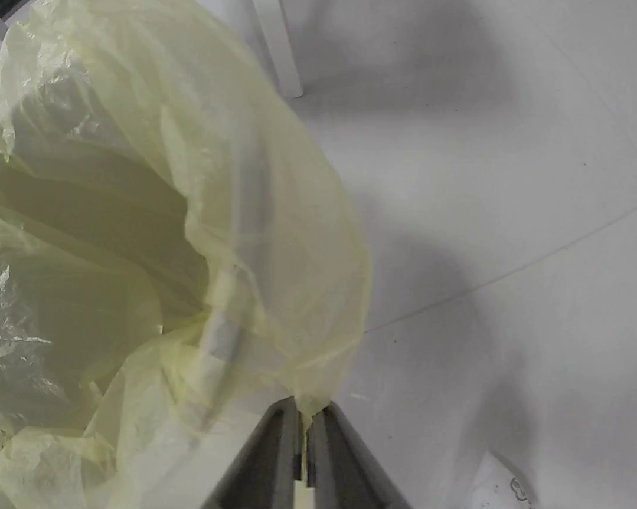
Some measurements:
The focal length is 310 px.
In terms of distance from the camera, does the point at [548, 256] exceed the point at [490, 86]? True or false?
=> false
Could you estimate how far the point at [440, 288] is from the camera? Tell me briefly.
=> Roughly 0.302 m from the viewpoint.
how far away is the point at [548, 256] from the point at [468, 56]
Tell me briefly.
=> Close to 0.294 m.
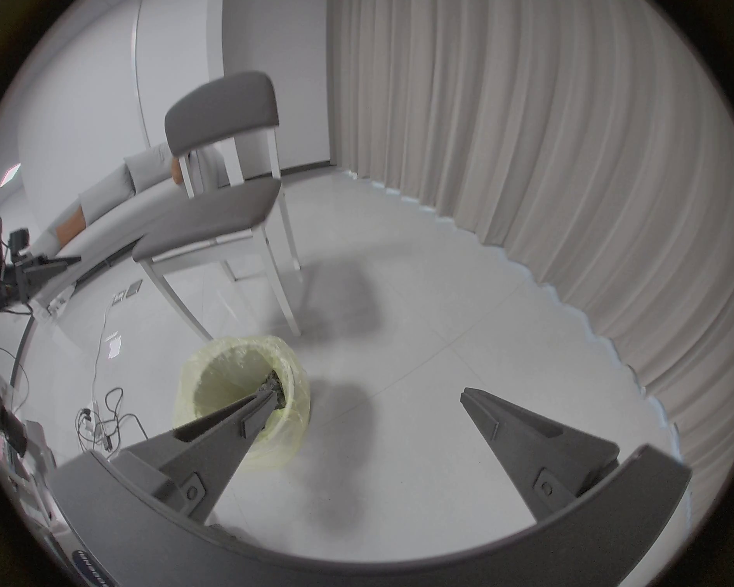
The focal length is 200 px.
In terms of distance from the camera, does the point at [337, 399] exceed the point at [390, 149]? True or false?
=> false
Could you estimate how far the point at [312, 354] is from the camera? Tell me briefly.
=> Roughly 0.818 m from the viewpoint.
how far away is the point at [294, 464] from the point at [390, 149]
Tell me briefly.
=> Close to 1.917 m.
